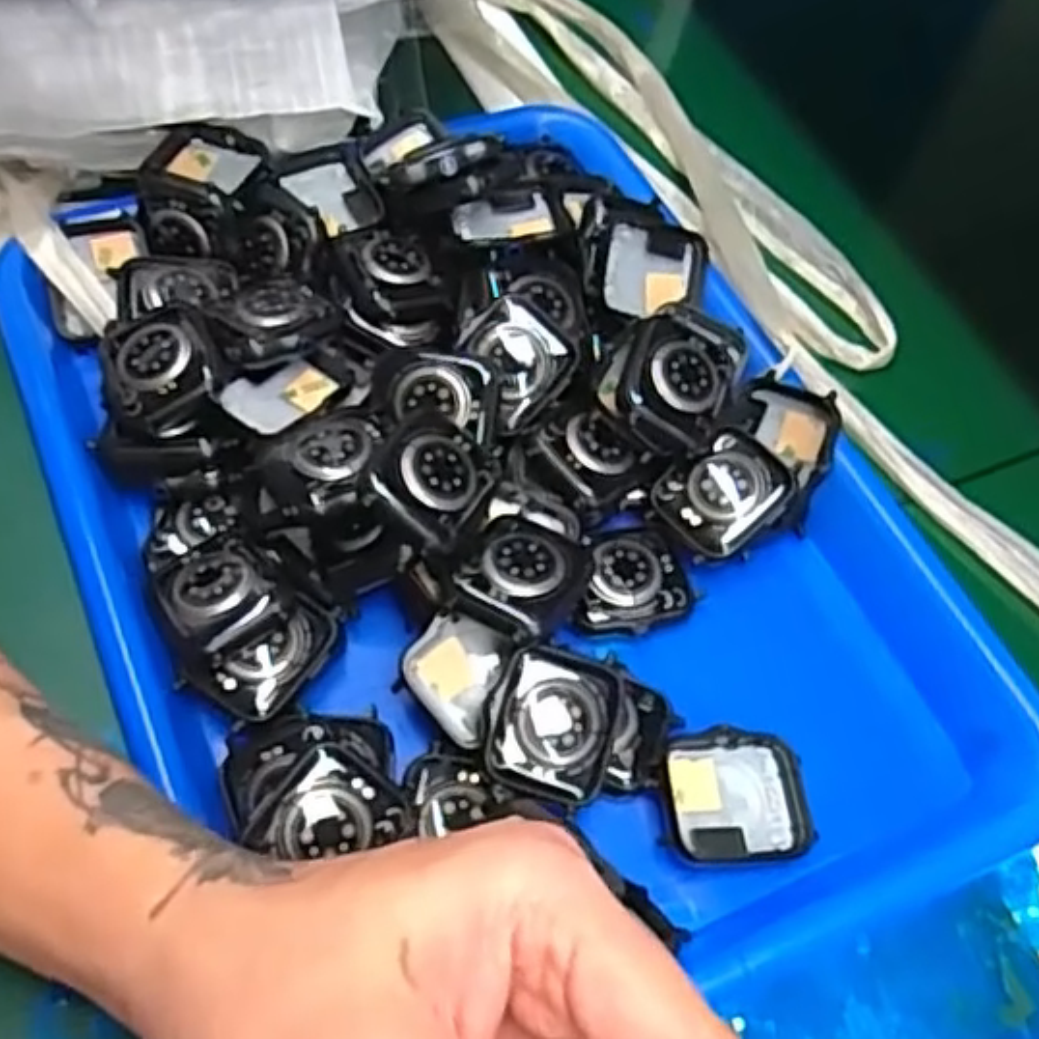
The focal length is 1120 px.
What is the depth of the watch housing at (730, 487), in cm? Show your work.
Endpoints: (675, 539), (768, 451)
Physical size ≈ 4.3 cm
Apparent size = √((768 − 675)² + (539 − 451)²) = 128 px
Depth = focal length × physical size ÷ apparent size = 1120 × 4.3 ÷ 128 = 37.6 cm
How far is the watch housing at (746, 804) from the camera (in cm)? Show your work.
Endpoints: (662, 795), (805, 795)
Physical size ≈ 4.2 cm
Apparent size = 805 − 662 = 143 px
Depth = focal length × physical size ÷ apparent size = 1120 × 4.2 ÷ 143 = 32.9 cm
